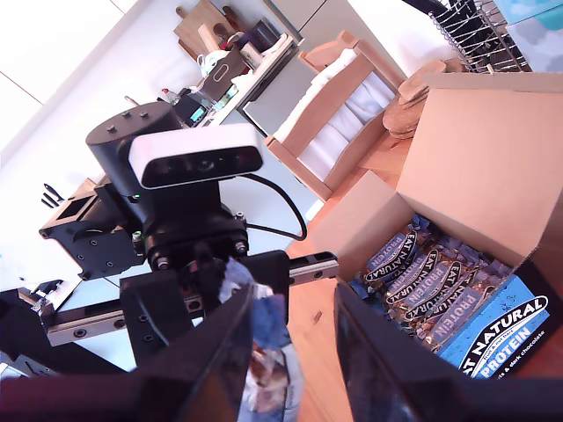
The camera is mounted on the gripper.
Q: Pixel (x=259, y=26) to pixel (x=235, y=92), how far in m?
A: 0.53 m
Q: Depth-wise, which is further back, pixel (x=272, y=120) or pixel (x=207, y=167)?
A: pixel (x=272, y=120)
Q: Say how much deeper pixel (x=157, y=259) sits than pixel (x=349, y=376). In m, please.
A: 0.12 m
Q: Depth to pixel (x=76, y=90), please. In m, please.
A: 2.62 m
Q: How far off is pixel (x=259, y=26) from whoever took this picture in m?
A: 2.58 m
